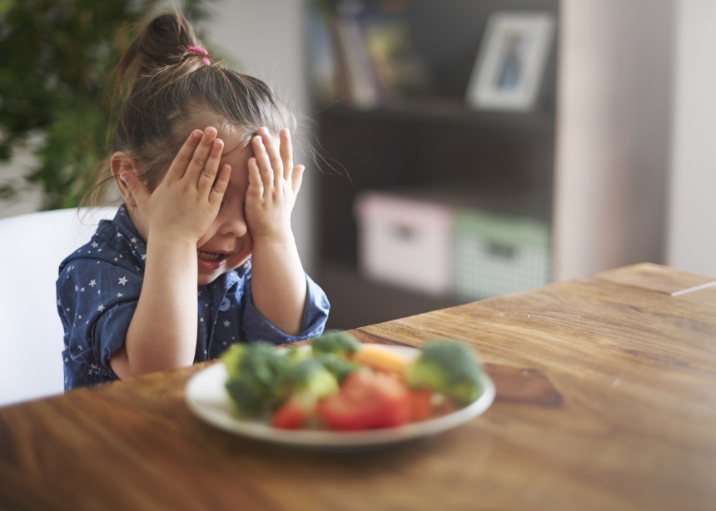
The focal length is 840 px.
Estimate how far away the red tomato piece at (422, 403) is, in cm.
56.3
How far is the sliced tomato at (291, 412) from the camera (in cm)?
54.1
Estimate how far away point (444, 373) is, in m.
0.57
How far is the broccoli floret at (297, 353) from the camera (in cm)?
63.2
